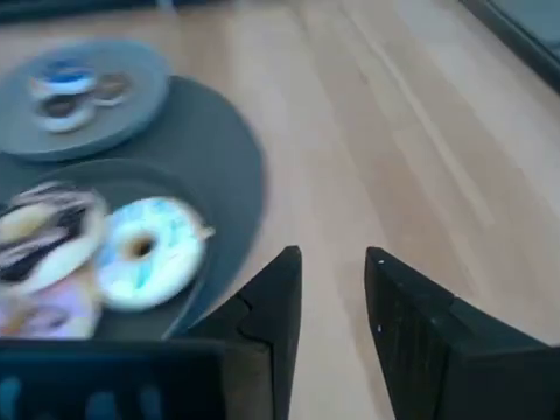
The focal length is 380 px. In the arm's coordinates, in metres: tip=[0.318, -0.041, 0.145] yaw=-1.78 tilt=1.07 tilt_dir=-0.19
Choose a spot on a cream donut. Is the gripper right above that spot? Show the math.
Cream donut: pixel (39, 235)
Spot straight below the gripper: (327, 406)
Gap right in the picture ≈ -0.169 m
Gap up in the picture ≈ 0.077 m
Picture right, in the arm's axes = (cos(yaw), sin(yaw)) = (cos(-1.78), sin(-1.78)) = (-0.208, -0.978)
Picture up, in the arm's axes = (-sin(yaw), cos(yaw)) = (0.978, -0.208)
Move = gap right × picture right + gap up × picture up = -0.169 × (-0.208, -0.978) + 0.077 × (0.978, -0.208) = (0.110, 0.149) m
Target = tip + move = (0.318, -0.041) + (0.110, 0.149) = (0.428, 0.108) m
Distance to move = √(0.110² + 0.149²) = 0.185 m
Lined up (within 0.02 m)? 0.185 ≥ 0.02, so no
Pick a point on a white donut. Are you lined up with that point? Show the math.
White donut: pixel (151, 256)
Spot straight below the gripper: (327, 406)
Gap right in the picture ≈ -0.114 m
Gap up in the picture ≈ 0.083 m
Picture right, in the arm's axes = (cos(yaw), sin(yaw)) = (cos(-1.78), sin(-1.78)) = (-0.208, -0.978)
Picture up, in the arm's axes = (-sin(yaw), cos(yaw)) = (0.978, -0.208)
Move = gap right × picture right + gap up × picture up = -0.114 × (-0.208, -0.978) + 0.083 × (0.978, -0.208) = (0.105, 0.094) m
Target = tip + move = (0.318, -0.041) + (0.105, 0.094) = (0.423, 0.053) m
Distance to move = √(0.105² + 0.094²) = 0.141 m
Lined up (within 0.02 m)? 0.141 ≥ 0.02, so no
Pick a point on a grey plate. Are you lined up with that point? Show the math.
Grey plate: pixel (8, 132)
Spot straight below the gripper: (327, 406)
Gap right in the picture ≈ -0.310 m
Gap up in the picture ≈ 0.249 m
Picture right, in the arm's axes = (cos(yaw), sin(yaw)) = (cos(-1.78), sin(-1.78)) = (-0.208, -0.978)
Picture up, in the arm's axes = (-sin(yaw), cos(yaw)) = (0.978, -0.208)
Move = gap right × picture right + gap up × picture up = -0.310 × (-0.208, -0.978) + 0.249 × (0.978, -0.208) = (0.308, 0.251) m
Target = tip + move = (0.318, -0.041) + (0.308, 0.251) = (0.626, 0.210) m
Distance to move = √(0.308² + 0.251²) = 0.397 m
Lined up (within 0.02 m)? 0.397 ≥ 0.02, so no
